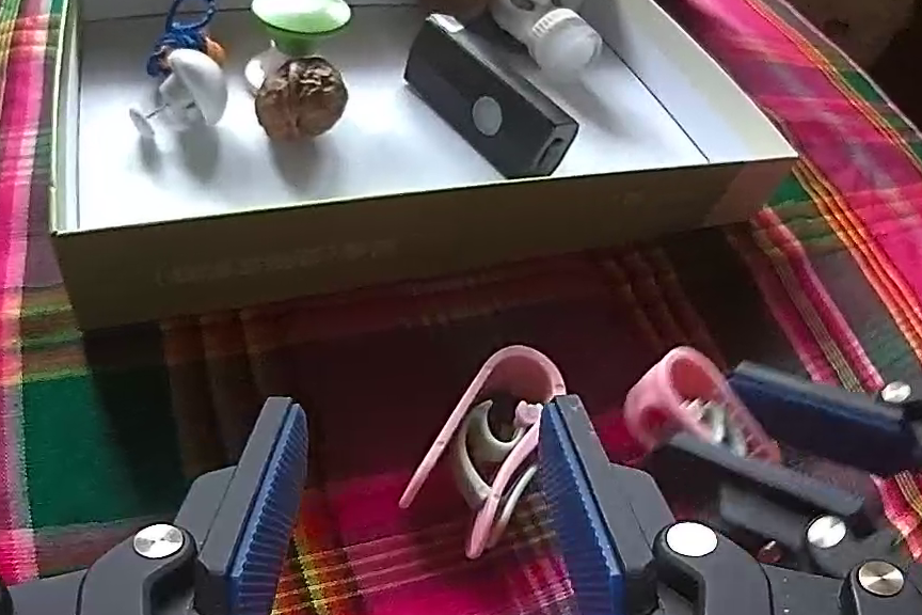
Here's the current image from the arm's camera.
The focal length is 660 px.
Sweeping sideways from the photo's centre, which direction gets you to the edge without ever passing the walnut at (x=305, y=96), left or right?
right
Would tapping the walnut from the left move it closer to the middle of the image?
yes
